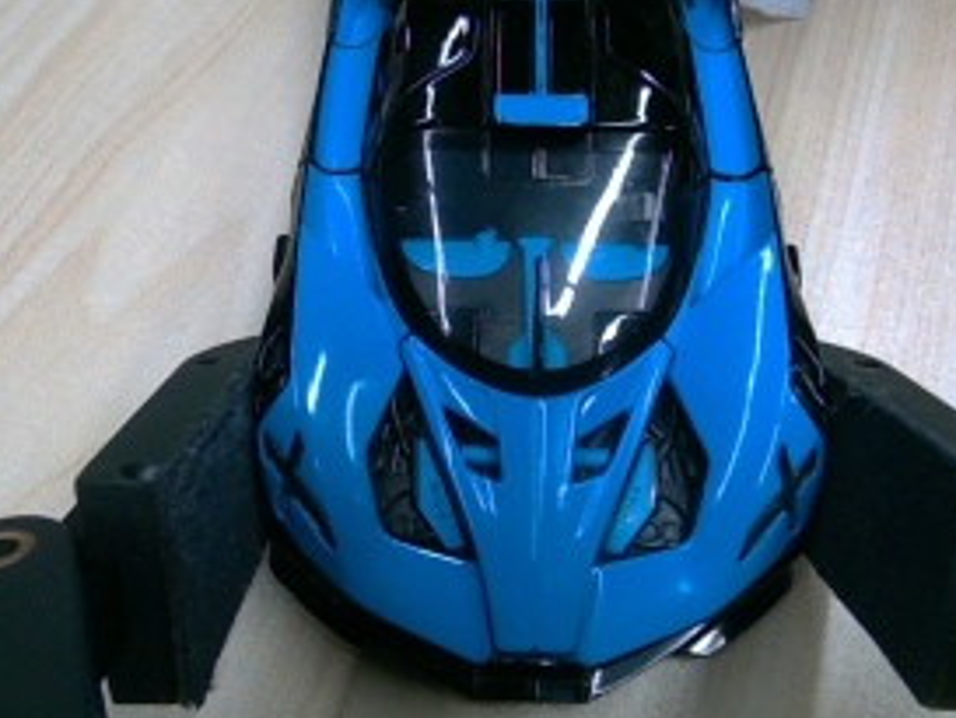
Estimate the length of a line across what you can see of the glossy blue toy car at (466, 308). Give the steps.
Real size ≈ 5.9 cm
Opposite edges: (271, 308), (800, 308)
Size in pixels = 800 - 271 = 529 px
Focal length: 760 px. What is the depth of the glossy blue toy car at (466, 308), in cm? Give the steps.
Distance from the camera = focal length * real size / size in pixels = 760 * 5.9 / 529 = 8.5 cm
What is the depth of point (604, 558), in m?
0.086
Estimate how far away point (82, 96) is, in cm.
14.3
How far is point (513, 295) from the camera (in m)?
0.082
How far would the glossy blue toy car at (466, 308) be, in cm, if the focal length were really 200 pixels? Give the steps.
Distance from the camera = focal length * real size / size in pixels = 200 * 5.9 / 529 = 2.2 cm
